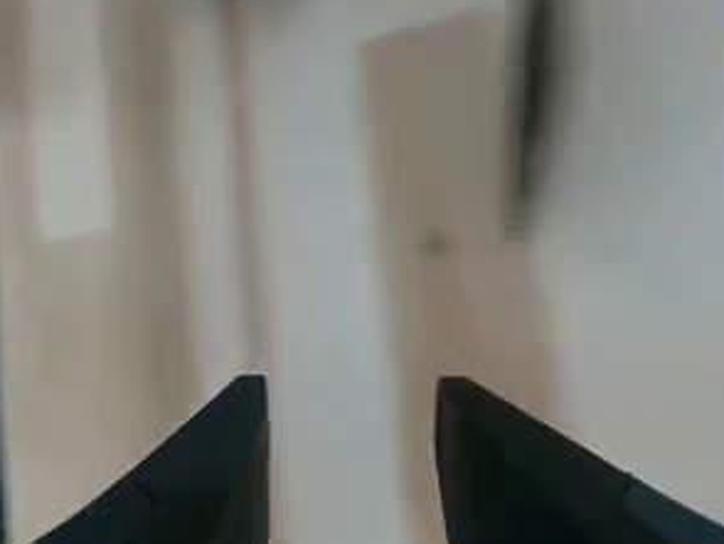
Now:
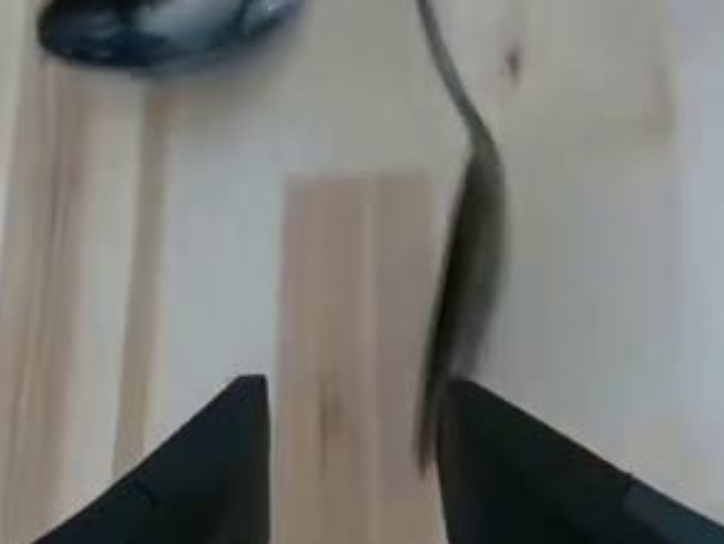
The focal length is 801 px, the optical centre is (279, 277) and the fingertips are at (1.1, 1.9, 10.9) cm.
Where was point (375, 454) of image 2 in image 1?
[470, 259]
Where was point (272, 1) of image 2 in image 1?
out of view
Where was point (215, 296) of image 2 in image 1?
[308, 167]
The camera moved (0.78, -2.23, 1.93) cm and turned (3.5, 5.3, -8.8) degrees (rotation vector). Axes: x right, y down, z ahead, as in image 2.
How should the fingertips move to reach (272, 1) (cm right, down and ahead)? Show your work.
In image 1: out of view, so can't triangulate
Depth ≈ 19.9 cm
Right of the camera = (x - centre x) * depth / focal length = (272 - 279) * 19.9 / 801 = -0.2 cm
Down from the camera = (y - centre y) * depth / focal length = (1 - 277) * 19.9 / 801 = -6.9 cm
From the fingertips = (right, down, depth) - fingertips = (-0.2, -6.9, 19.9) - (1.1, 1.9, 10.9) = (-1.3, -8.8, 9.0) cm
Between the fingers? no
